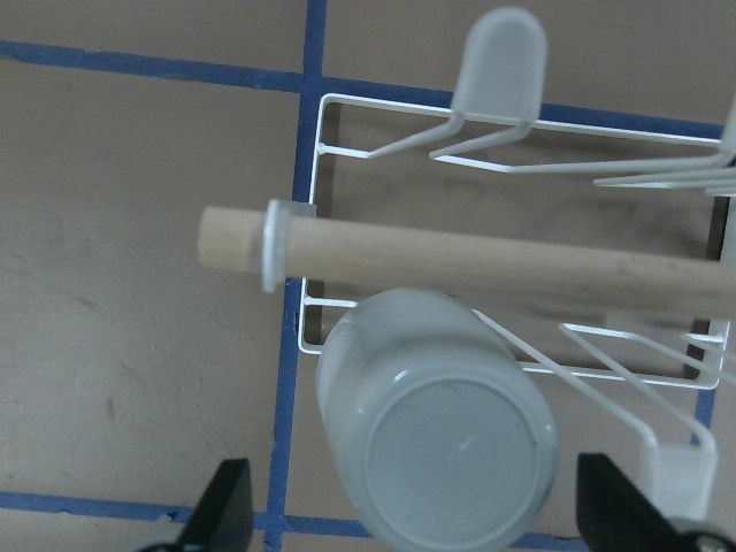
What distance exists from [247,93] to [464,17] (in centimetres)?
11.8

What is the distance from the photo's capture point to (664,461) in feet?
0.46

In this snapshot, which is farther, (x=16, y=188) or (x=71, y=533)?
(x=71, y=533)

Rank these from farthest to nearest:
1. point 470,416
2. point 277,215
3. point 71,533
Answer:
point 71,533 → point 470,416 → point 277,215

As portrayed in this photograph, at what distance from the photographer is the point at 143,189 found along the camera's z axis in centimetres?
27.8

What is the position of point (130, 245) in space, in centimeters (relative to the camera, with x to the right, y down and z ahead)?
(-12.6, -1.6, 28.1)

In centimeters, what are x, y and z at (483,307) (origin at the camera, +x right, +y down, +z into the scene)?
(6.2, 1.7, 29.1)

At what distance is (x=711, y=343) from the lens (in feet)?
0.97

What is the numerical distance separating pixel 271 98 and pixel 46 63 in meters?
0.12

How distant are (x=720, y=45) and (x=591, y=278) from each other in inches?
9.83

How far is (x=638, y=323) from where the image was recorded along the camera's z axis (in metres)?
0.30

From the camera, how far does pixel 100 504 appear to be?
0.972 feet

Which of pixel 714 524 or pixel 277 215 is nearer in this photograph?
pixel 277 215

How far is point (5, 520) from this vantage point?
295 mm

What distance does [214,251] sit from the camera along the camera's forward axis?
0.11 m

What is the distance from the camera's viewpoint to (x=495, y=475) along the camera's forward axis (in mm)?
134

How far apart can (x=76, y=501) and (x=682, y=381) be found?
344 millimetres

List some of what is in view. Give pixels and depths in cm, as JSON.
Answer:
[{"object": "wooden dowel", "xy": [482, 258], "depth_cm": 11.3}]
